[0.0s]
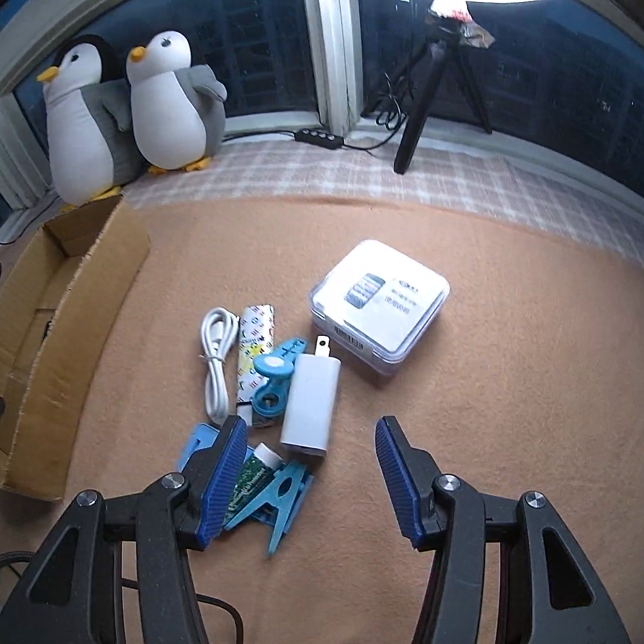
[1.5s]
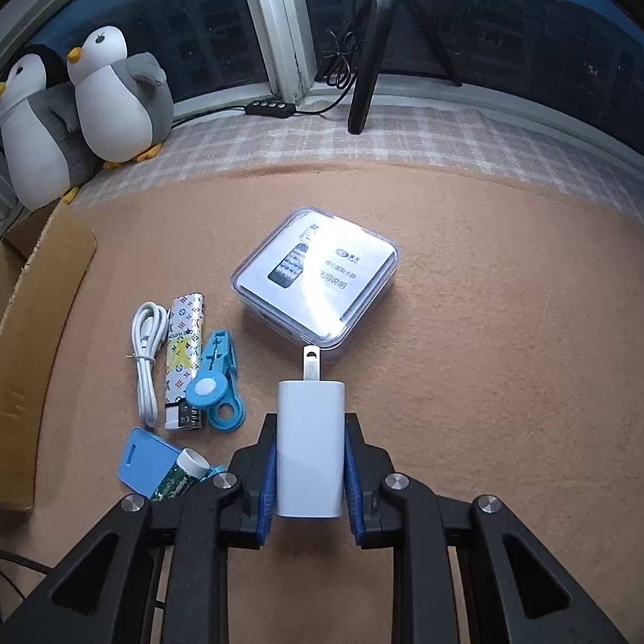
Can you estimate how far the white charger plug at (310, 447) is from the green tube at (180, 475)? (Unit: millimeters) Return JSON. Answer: {"value_mm": 71}
